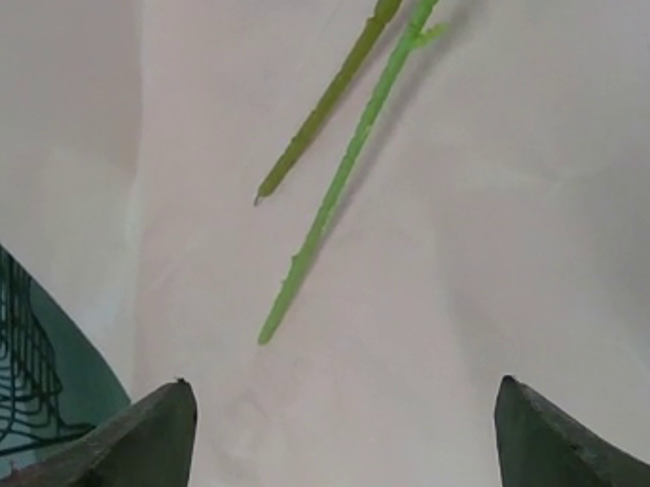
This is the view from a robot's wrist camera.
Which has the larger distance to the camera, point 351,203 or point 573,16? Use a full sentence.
Depth comparison of point 351,203 and point 573,16: the farther is point 351,203.
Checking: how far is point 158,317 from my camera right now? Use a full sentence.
The distance between the lens and point 158,317 is 43.4 centimeters.
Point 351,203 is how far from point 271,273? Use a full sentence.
The segment joining point 271,273 and point 351,203 has a length of 6.9 centimeters.
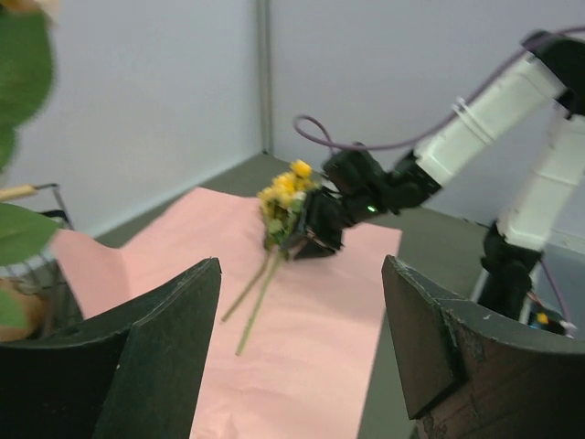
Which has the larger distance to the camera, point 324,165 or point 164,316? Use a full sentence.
Depth comparison of point 324,165 and point 164,316: the farther is point 324,165.
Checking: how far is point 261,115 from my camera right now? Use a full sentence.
The distance between the lens and point 261,115 is 112.8 centimeters.
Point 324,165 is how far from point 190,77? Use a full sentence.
The segment joining point 190,77 and point 324,165 has a length of 52.6 centimeters.
